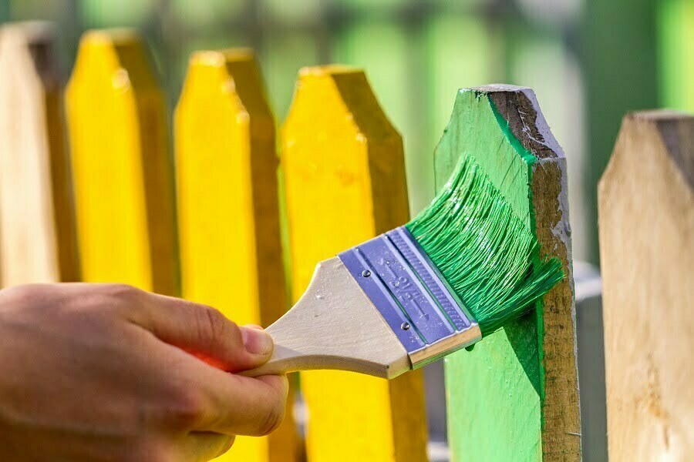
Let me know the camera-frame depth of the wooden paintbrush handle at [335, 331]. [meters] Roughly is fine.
The camera is 0.73 meters from the wooden paintbrush handle at [335, 331].
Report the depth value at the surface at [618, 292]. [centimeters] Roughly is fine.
It's about 71 centimeters away.
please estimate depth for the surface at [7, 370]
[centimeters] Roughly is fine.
67 centimeters, roughly.
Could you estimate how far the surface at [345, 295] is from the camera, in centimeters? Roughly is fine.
Looks like 74 centimeters.
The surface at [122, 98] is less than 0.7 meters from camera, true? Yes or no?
No.
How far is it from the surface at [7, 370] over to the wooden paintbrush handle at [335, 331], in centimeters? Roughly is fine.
My estimate is 16 centimeters.
